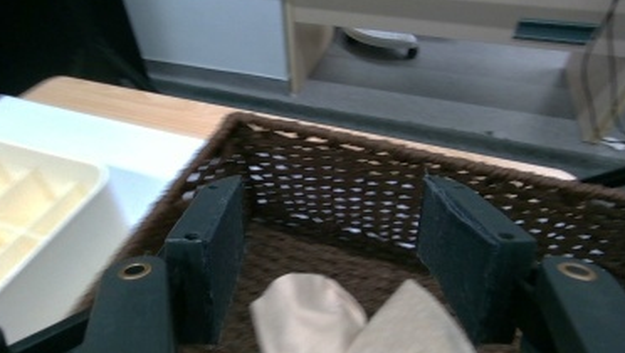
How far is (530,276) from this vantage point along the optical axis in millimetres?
70

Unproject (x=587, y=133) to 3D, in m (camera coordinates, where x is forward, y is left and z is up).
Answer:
(1.374, -1.016, 0.159)

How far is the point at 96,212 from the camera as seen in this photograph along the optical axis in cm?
29.0

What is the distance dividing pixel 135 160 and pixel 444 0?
3.839 feet

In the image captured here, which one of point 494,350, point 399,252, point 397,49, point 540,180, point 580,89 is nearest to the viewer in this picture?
point 540,180

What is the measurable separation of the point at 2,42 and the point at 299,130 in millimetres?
1347

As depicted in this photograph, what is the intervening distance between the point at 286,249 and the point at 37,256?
0.186m

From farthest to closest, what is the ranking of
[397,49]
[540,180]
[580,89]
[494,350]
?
[397,49] > [580,89] > [494,350] > [540,180]

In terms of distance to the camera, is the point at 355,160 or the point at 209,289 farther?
the point at 355,160

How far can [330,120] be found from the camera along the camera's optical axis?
1.479 m

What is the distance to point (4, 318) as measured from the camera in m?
0.232

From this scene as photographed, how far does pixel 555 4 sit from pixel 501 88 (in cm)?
49.7

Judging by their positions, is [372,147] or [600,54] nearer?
[372,147]

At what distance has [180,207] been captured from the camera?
0.227 meters

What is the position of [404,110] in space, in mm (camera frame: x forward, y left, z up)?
(1511, -374, 272)

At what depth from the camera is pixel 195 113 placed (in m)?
0.522

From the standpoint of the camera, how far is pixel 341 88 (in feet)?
5.368

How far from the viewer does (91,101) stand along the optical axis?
1.819ft

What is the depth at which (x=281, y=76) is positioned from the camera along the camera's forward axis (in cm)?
158.4

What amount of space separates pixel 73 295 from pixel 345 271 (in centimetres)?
22.3

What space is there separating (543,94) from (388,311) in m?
1.655

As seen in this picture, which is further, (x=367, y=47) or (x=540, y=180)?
(x=367, y=47)

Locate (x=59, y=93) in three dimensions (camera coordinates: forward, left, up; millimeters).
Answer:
(576, 410, 135)
